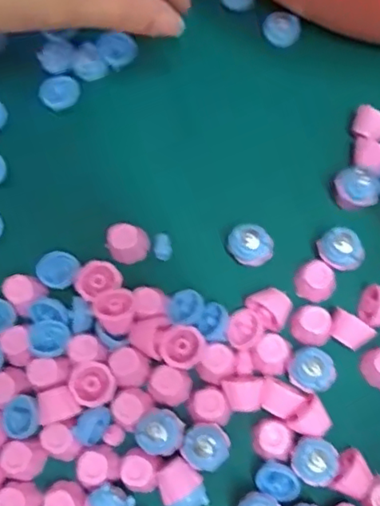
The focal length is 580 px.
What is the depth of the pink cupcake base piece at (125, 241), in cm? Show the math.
Endpoints: (105, 243), (150, 243)
Actual span ≈ 2.3 cm
Span in the image = 150 − 105 = 45 px
Distance from the camera = focal length × actual span ÷ span in the image = 580 × 2.3 ÷ 45 = 29.6 cm
